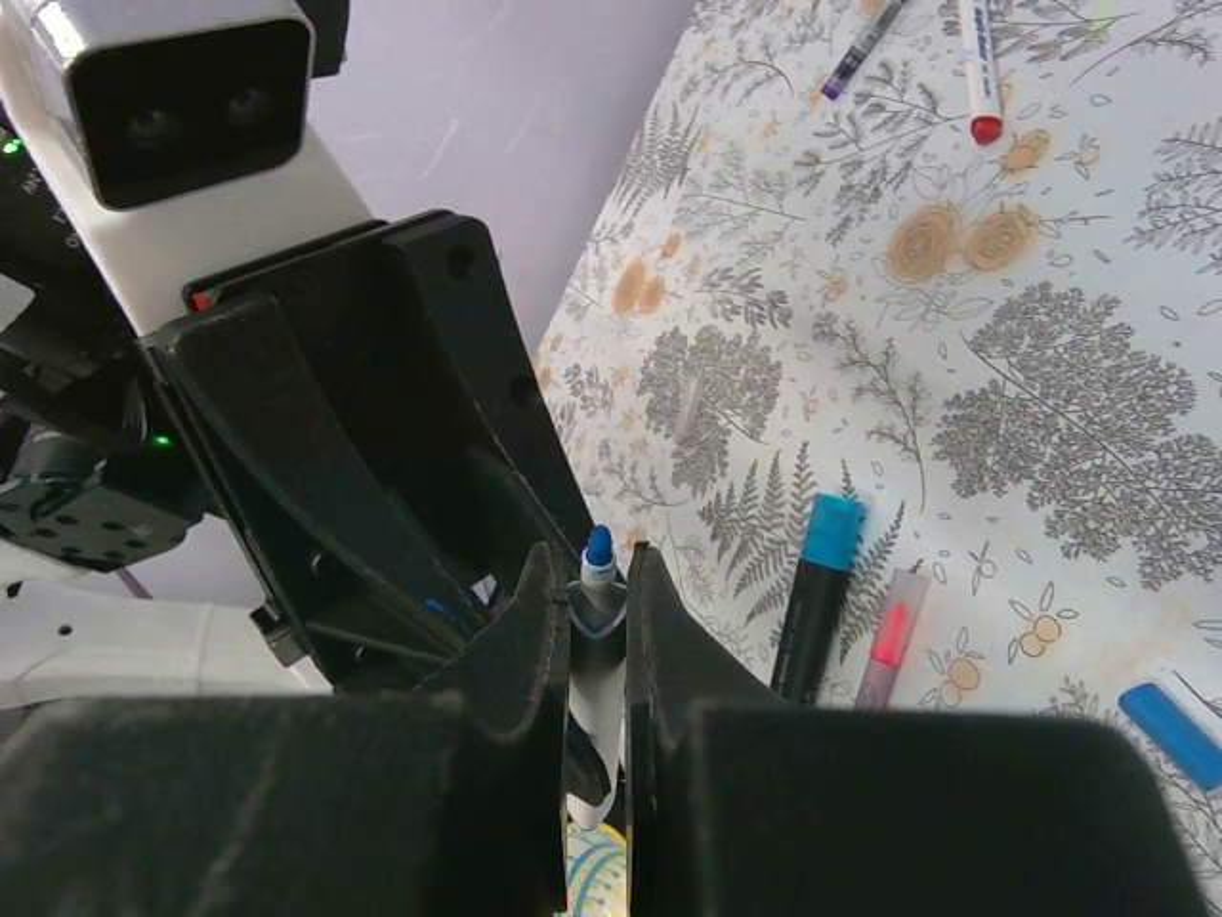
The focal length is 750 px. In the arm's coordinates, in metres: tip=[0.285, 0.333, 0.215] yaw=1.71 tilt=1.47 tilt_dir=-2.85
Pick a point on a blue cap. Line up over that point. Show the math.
Blue cap: pixel (829, 545)
Going straight down, the gripper lands at: (1111, 689)
Offset right in the image ~ -0.091 m
Offset up in the image ~ 0.079 m
Image right, in the arm's axes = (cos(yaw), sin(yaw)) = (cos(1.71), sin(1.71)) = (-0.139, 0.990)
Image up, in the arm's axes = (-sin(yaw), cos(yaw)) = (-0.990, -0.139)
Move = offset right * image right + offset up * image up = -0.091 * (-0.139, 0.990) + 0.079 * (-0.990, -0.139) = (-0.066, -0.101) m
Target = tip + move = (0.285, 0.333) + (-0.066, -0.101) = (0.219, 0.232) m
Length of the move = sqrt((-0.066)**2 + (-0.101)**2) = 0.121 m
Lined up to begin with (within 0.02 m)? 0.121 >= 0.02, so no
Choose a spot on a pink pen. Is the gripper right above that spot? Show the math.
Pink pen: pixel (905, 593)
Going straight down, the gripper lands at: (1111, 689)
Offset right in the image ~ -0.063 m
Offset up in the image ~ 0.050 m
Image right, in the arm's axes = (cos(yaw), sin(yaw)) = (cos(1.71), sin(1.71)) = (-0.139, 0.990)
Image up, in the arm's axes = (-sin(yaw), cos(yaw)) = (-0.990, -0.139)
Move = offset right * image right + offset up * image up = -0.063 * (-0.139, 0.990) + 0.050 * (-0.990, -0.139) = (-0.041, -0.069) m
Target = tip + move = (0.285, 0.333) + (-0.041, -0.069) = (0.244, 0.264) m
Length of the move = sqrt((-0.041)**2 + (-0.069)**2) = 0.080 m
Lined up (within 0.02 m)? 0.080 >= 0.02, so no
